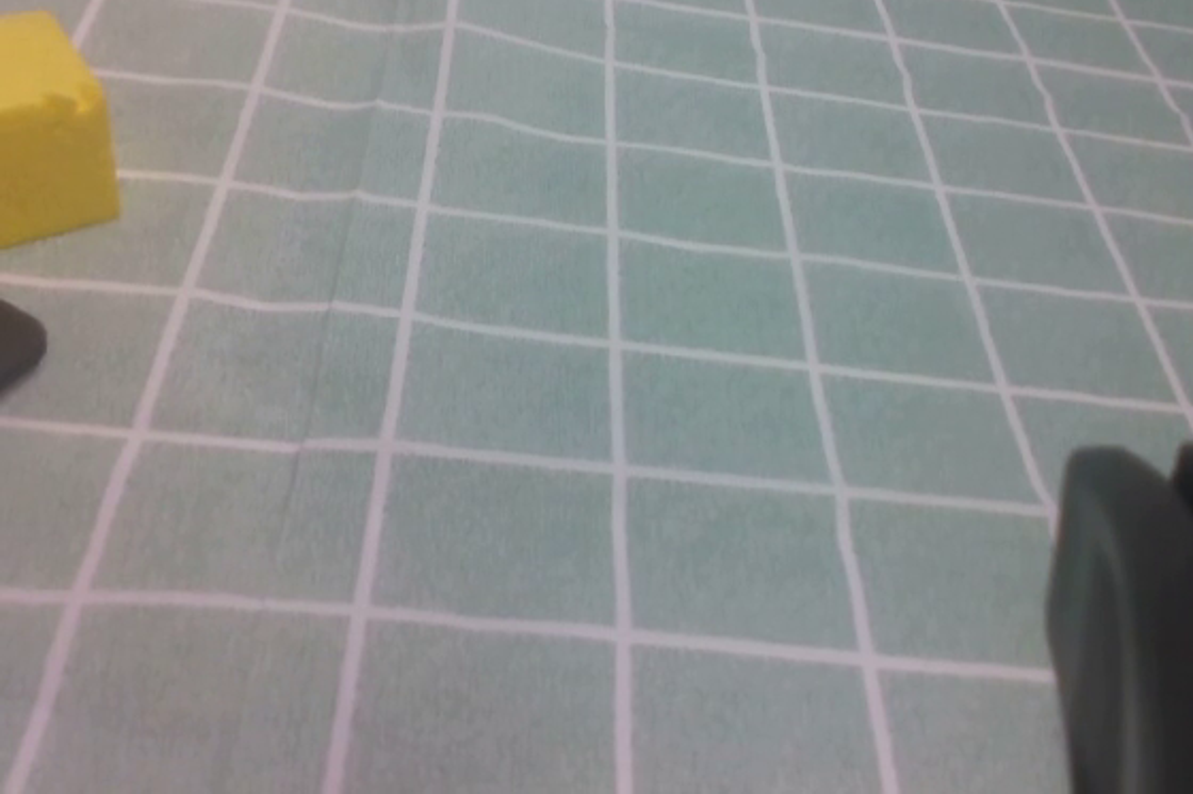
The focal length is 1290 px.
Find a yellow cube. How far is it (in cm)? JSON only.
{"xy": [58, 186], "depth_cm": 30.4}
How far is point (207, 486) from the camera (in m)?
0.267
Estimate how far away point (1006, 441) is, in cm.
32.7
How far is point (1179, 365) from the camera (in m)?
0.364
